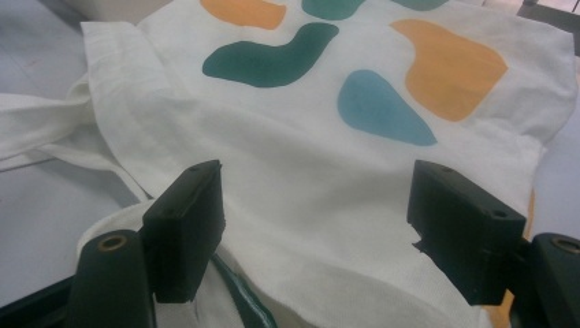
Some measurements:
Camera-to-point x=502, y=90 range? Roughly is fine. 22 cm
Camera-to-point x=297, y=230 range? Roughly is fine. 17 cm
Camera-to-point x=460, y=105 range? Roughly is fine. 22 cm
